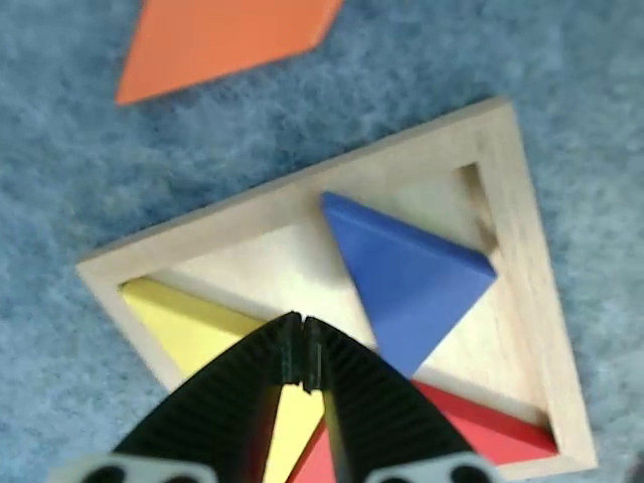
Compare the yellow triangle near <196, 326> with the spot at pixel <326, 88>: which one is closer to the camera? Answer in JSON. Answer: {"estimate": "spot at pixel <326, 88>"}
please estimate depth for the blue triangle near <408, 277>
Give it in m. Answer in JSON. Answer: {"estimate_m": 0.112}
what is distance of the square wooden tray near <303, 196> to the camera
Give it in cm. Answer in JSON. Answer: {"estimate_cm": 10.8}
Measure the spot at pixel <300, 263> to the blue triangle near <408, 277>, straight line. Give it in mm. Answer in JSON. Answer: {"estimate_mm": 31}
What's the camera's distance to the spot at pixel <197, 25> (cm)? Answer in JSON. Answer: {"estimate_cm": 9.1}
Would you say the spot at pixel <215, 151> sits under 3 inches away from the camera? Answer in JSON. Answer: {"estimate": false}
